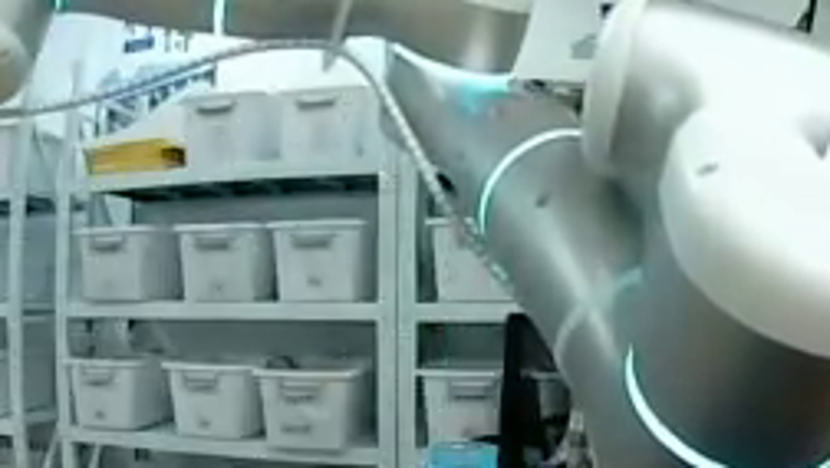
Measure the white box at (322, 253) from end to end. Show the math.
Actual size ≈ 23.7 cm
Endpoints: (322, 219), (322, 301)
Size in pixels = 301 − 219 = 82 px
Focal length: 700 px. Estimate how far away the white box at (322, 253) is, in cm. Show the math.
Depth = focal length × actual size / size in pixels = 700 × 23.7 / 82 = 202.3 cm
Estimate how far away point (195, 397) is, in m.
1.983
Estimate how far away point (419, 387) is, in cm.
199.9
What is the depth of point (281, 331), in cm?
243.4
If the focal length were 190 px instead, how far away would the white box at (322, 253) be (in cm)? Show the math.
Depth = focal length × actual size / size in pixels = 190 × 23.7 / 82 = 54.9 cm
